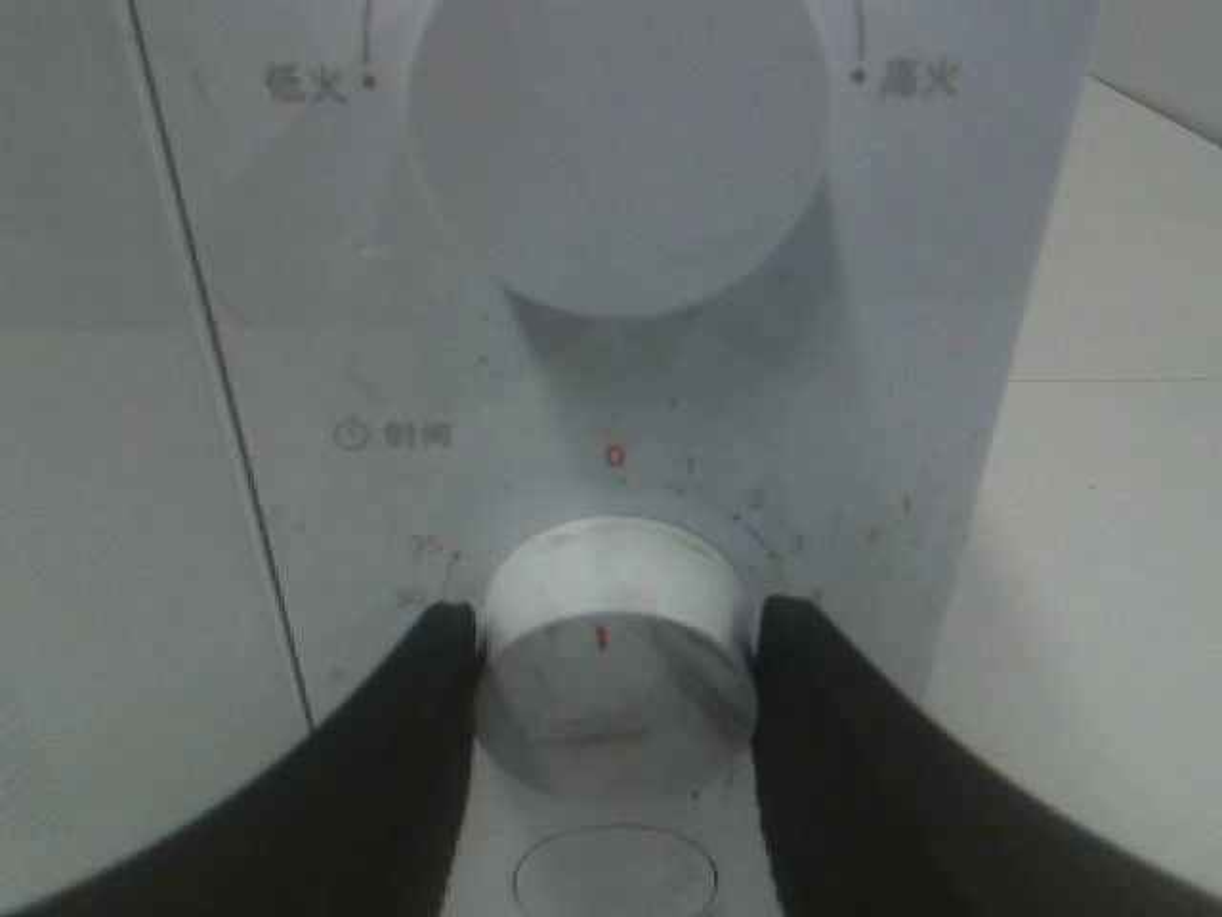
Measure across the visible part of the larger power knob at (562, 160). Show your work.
True span ≈ 3.7 cm
Edge pixels: (415, 160), (823, 160)
Apparent span = 823 − 415 = 408 px
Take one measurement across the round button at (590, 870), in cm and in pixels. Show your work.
True span ≈ 3.5 cm
Edge pixels: (516, 870), (716, 870)
Apparent span = 716 − 516 = 200 px
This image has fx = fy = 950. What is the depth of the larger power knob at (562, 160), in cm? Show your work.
Depth = focal length × true span ÷ apparent span = 950 × 3.7 ÷ 408 = 8.6 cm
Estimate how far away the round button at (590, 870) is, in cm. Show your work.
Depth = focal length × true span ÷ apparent span = 950 × 3.5 ÷ 200 = 16.6 cm
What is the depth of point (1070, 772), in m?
0.249
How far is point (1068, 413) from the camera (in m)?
0.405
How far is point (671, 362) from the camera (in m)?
0.115
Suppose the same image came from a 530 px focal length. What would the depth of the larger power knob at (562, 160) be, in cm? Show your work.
Depth = focal length × true span ÷ apparent span = 530 × 3.7 ÷ 408 = 4.8 cm
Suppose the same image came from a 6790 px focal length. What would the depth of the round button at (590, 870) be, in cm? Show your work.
Depth = focal length × true span ÷ apparent span = 6790 × 3.5 ÷ 200 = 118.8 cm
